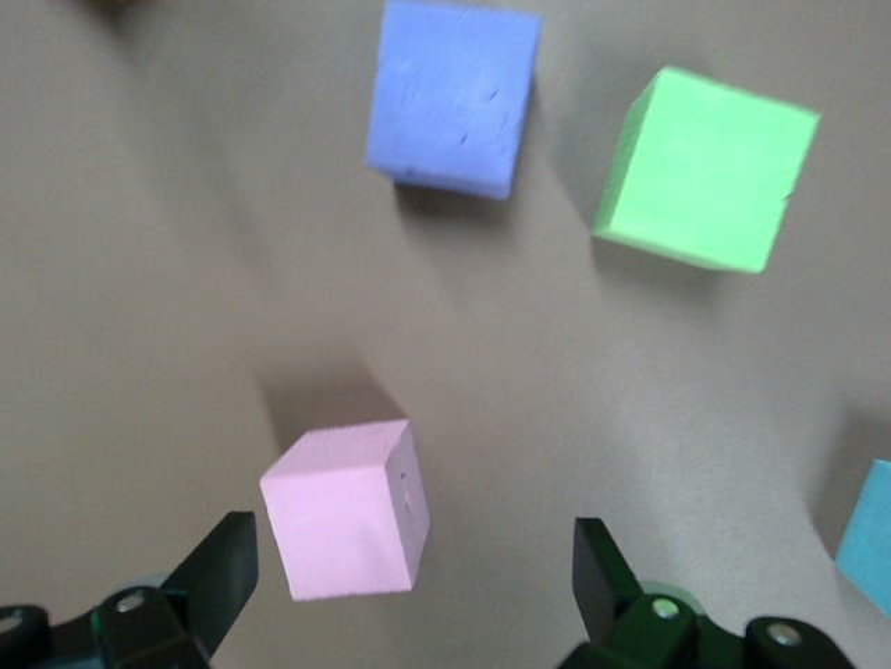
Q1. Which way and how far, on each of its three axes, should the hand travel to reach the light blue block at pixel [455, 66]?
(1) 0.5 in right, 6.4 in down and 2.2 in forward (2) 0.5 in right, 6.4 in up and 2.2 in forward
A1. (2)

Q2. How far ahead of your fingertips is the green block at pixel [710, 154], counting only the way the gripper faces?
(1) 1.8 in (2) 2.6 in (3) 5.5 in (4) 3.8 in
A2. (1)

Q3. how much further forward from the jaw tips to the pink block at pixel [344, 491]
(1) 3.0 in (2) 5.6 in (3) 10.5 in (4) 19.7 in
A3. (1)

Q4. The pink block at pixel [344, 491] sits on which side of the fingers, left or right?
(1) right (2) left
A4. (2)

Q5. Please report the up or down distance, in the wrist camera image, between the gripper's pointing line and the green block at pixel [710, 154].
(1) 5.0 in down (2) 5.0 in up
A5. (2)

Q6. Is the green block at pixel [710, 154] sitting left or right of the fingertips?
(1) right (2) left
A6. (1)

